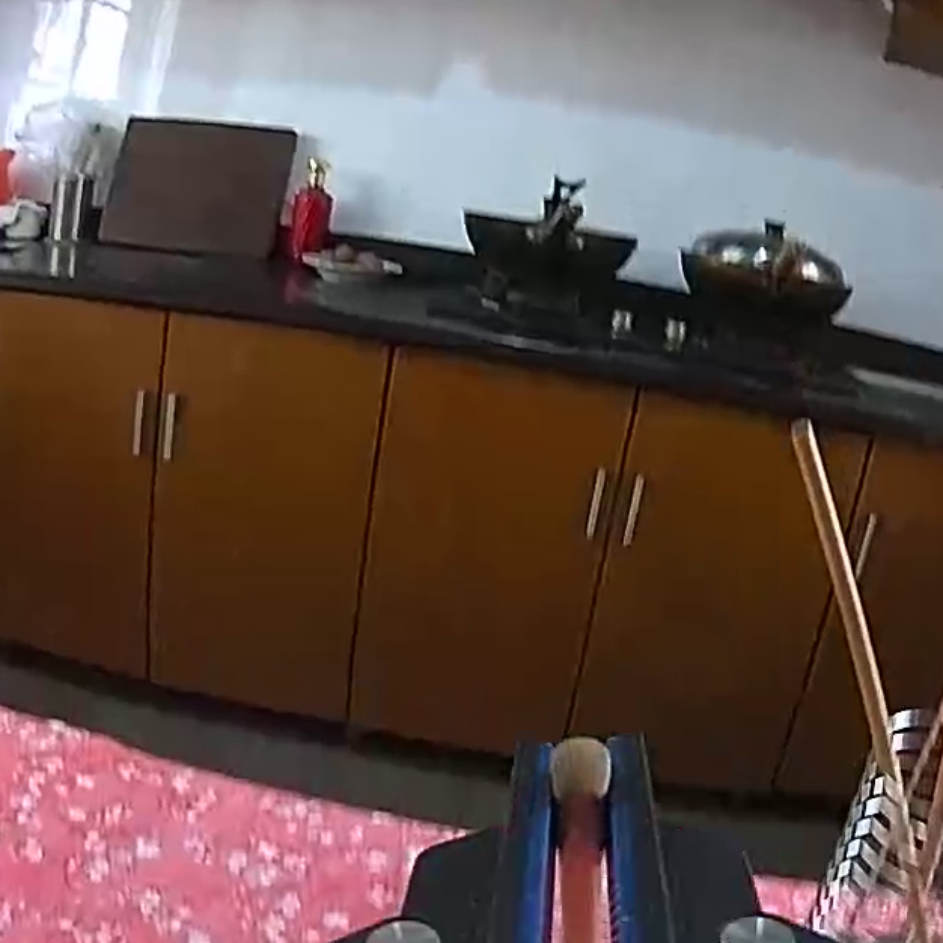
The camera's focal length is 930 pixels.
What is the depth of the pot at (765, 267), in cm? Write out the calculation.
Physical span ≈ 27.7 cm
Edge pixels: (687, 247), (846, 282)
Apparent span = √((846 − 687)² + (282 − 247)²) = 163 px
Distance = focal length × physical span ÷ apparent span = 930 × 27.7 ÷ 163 = 158.0 cm
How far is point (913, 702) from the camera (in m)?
1.50
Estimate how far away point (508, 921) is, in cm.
8.2
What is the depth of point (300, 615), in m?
1.45
